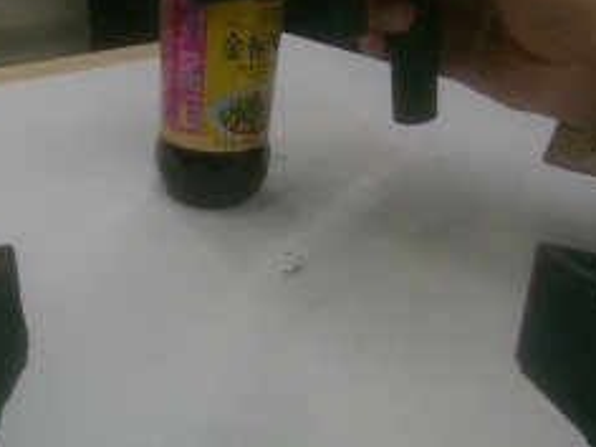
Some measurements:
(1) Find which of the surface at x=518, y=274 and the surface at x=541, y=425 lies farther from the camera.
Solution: The surface at x=518, y=274
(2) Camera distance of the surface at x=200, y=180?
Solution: About 28.9 centimeters
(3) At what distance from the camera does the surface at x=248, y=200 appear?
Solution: About 32.2 centimeters
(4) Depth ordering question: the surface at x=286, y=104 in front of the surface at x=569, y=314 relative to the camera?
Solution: Nope
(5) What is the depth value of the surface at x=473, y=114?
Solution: About 53.3 centimeters
